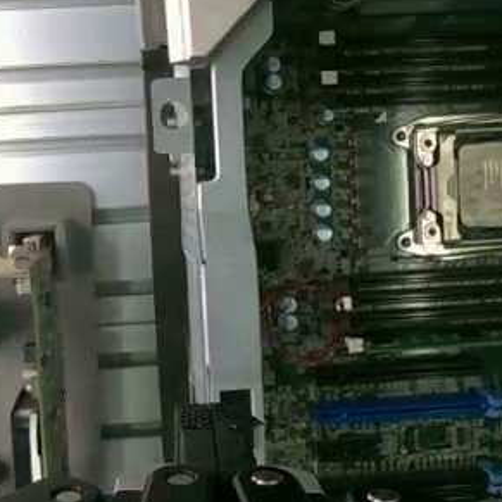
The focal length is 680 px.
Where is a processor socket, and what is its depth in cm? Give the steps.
Pixel: (489, 173)
Endpoints: (484, 115), (491, 253)
Apparent size = sqrt((491 - 484)^2 + (253 - 115)^2) = 138 px
Actual size ≈ 7.3 cm
Distance = focal length * actual size / apparent size = 680 * 7.3 / 138 = 36.0 cm
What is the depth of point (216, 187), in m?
0.220
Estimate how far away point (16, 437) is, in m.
0.295
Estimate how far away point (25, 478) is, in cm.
29.5
